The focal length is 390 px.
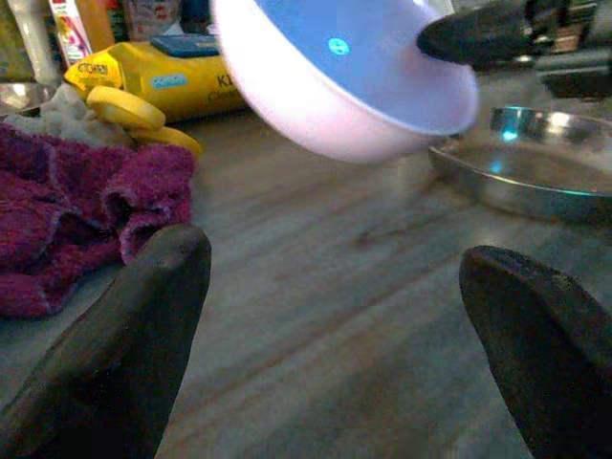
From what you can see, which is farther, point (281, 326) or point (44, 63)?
point (44, 63)

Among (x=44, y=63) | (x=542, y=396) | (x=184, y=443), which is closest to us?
(x=542, y=396)

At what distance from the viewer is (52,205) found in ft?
0.56

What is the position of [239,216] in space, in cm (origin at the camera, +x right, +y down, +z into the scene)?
(-3.6, -0.6, 20.2)

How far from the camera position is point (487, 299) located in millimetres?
88

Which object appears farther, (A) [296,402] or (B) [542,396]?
(A) [296,402]

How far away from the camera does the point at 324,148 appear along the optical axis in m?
0.17

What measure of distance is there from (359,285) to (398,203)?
7.6 centimetres

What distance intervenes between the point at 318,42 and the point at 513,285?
0.18 metres

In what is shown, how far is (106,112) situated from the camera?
0.801 ft

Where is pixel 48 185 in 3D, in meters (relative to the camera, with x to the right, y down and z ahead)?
(-0.124, -0.020, 0.184)

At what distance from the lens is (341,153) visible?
0.17 m

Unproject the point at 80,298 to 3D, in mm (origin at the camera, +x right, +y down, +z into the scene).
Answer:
(-92, 29, 155)

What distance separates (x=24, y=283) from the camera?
144mm

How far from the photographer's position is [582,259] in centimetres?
17.9

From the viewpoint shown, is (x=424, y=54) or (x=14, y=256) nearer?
(x=14, y=256)

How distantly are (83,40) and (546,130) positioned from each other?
0.43 metres

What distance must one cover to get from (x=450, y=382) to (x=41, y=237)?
16.3 centimetres

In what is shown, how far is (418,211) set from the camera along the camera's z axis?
8.35 inches

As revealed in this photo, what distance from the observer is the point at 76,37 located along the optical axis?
1.251 ft

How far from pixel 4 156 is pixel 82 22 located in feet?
0.88

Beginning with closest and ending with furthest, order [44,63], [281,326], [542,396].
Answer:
[542,396] < [281,326] < [44,63]

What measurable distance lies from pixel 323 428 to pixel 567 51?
187 millimetres
